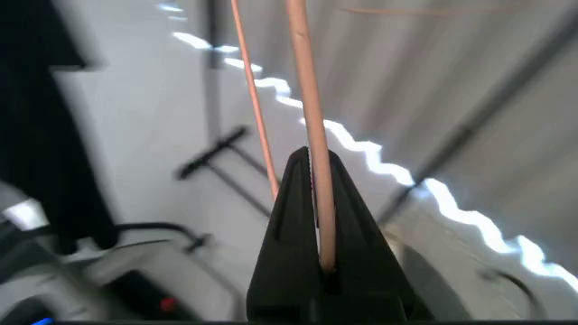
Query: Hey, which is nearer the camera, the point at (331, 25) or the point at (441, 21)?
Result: point at (441, 21)
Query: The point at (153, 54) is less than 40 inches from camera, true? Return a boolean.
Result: False
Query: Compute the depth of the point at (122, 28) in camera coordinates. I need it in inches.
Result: 64.1
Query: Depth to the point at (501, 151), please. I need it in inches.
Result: 40.9
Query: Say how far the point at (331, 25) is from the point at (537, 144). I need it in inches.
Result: 33.2
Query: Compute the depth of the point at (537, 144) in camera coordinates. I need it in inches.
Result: 37.2
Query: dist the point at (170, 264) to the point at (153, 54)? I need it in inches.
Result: 47.8
